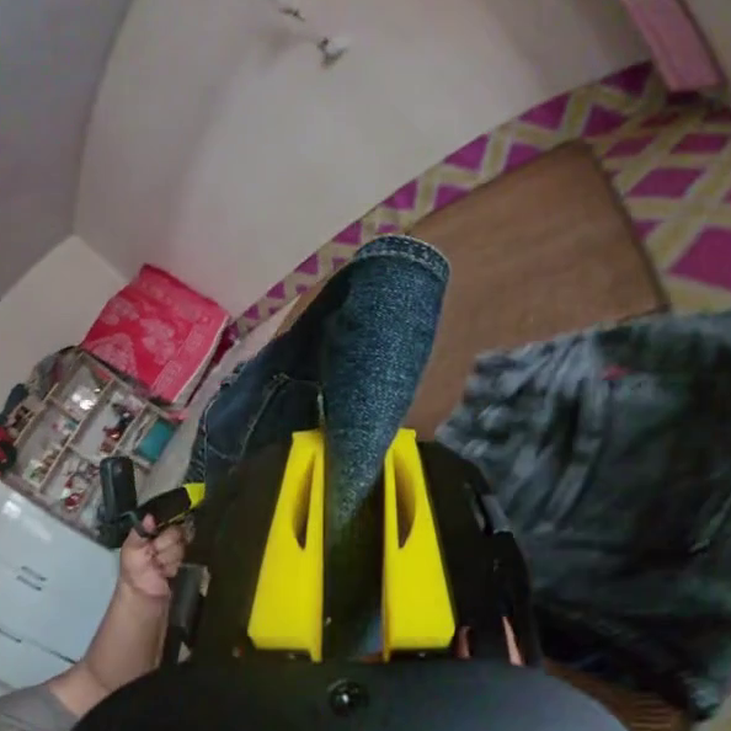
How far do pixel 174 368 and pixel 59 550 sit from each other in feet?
5.442

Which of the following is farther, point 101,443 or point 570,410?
point 101,443

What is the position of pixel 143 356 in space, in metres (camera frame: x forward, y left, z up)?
(2.469, 1.769, 0.131)

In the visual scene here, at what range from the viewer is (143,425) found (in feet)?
8.695

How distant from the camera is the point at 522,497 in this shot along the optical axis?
0.284m

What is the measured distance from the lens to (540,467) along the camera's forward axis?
29.4 centimetres

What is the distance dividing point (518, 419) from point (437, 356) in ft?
1.449

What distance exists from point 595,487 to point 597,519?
0.028m

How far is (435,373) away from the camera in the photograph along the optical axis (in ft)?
2.447

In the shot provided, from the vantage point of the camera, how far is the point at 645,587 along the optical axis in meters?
0.173

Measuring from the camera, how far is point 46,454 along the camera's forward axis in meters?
2.091

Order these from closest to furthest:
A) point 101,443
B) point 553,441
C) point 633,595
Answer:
point 633,595 < point 553,441 < point 101,443

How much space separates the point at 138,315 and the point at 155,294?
22.7 cm

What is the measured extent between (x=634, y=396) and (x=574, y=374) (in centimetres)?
7.1

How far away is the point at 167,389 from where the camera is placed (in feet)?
8.229

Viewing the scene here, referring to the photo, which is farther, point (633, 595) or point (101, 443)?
point (101, 443)

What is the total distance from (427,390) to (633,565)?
1.798ft

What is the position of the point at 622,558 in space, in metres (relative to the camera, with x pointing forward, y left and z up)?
(0.198, -0.202, -0.138)

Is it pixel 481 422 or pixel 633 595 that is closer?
pixel 633 595

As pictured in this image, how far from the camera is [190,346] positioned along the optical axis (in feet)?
8.678

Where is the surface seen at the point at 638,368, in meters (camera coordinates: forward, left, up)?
(0.280, -0.263, 0.008)

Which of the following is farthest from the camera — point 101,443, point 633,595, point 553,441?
point 101,443

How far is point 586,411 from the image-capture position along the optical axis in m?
0.292
